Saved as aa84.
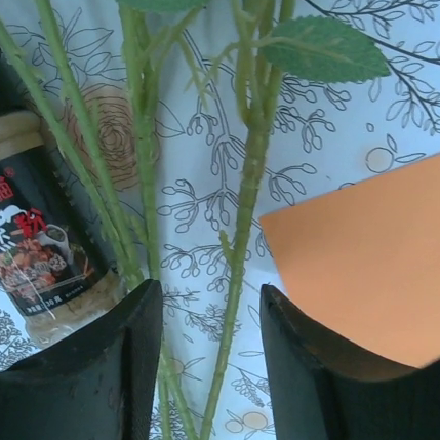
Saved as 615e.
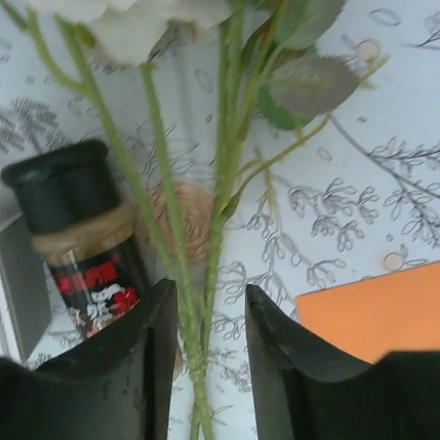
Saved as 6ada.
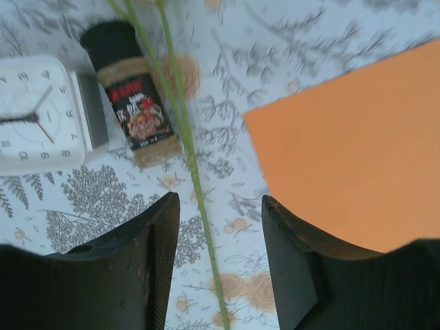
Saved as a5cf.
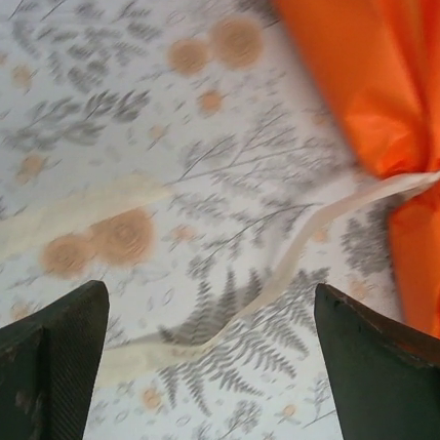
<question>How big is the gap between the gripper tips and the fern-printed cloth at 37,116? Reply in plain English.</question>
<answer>My estimate: 208 mm.</answer>
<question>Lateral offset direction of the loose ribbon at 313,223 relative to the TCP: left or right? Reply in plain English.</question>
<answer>Right, no doubt.</answer>
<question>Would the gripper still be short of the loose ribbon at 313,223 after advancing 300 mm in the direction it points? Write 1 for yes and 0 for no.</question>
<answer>0</answer>
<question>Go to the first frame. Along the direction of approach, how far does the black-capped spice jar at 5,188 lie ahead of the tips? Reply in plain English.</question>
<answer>Close to 10 mm.</answer>
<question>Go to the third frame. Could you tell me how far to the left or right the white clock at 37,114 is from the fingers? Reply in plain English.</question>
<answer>Probably 140 mm left.</answer>
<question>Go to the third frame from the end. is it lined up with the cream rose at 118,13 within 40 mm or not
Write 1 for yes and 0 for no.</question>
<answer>0</answer>
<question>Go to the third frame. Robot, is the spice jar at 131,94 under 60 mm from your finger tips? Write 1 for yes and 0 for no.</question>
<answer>0</answer>
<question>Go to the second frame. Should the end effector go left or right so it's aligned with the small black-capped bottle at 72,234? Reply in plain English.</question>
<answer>Left, that's it.</answer>
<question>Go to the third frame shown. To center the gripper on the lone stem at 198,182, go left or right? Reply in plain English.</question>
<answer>Easy: left.</answer>
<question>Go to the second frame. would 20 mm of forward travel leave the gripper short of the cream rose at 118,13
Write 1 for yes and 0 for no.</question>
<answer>1</answer>
